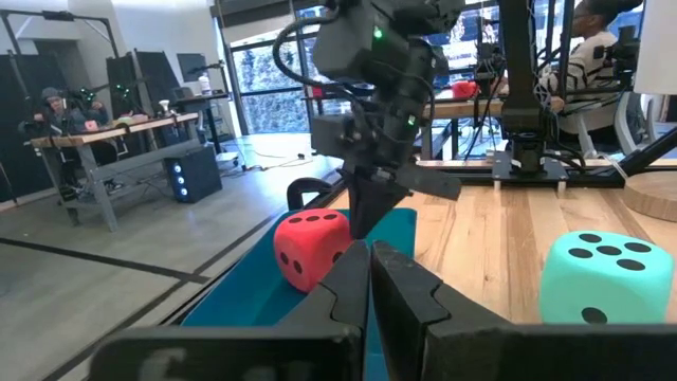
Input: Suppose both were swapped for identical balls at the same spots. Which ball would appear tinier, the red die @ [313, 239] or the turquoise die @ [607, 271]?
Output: The red die
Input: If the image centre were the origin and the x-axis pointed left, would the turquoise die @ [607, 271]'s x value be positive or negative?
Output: Negative
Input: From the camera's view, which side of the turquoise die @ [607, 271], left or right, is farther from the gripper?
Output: Right
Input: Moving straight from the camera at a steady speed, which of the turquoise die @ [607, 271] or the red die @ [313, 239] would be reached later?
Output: The red die
